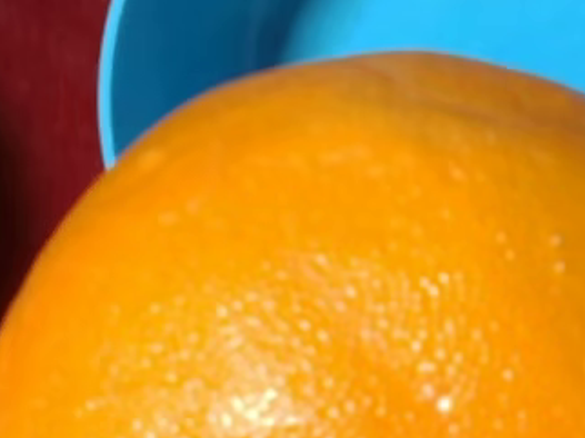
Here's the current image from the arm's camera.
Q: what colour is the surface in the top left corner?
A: dark red
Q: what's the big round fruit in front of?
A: it's in front of a blue dish or bowl.
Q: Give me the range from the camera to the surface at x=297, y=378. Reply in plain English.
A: 7.3 cm.
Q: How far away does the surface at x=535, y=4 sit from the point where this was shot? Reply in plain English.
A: Roughly 21.2 cm.
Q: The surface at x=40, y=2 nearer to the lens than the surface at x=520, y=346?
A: no
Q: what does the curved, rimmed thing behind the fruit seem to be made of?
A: smooth plastic, by the look of it
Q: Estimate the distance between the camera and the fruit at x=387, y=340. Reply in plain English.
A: I'd say 7.4 cm.
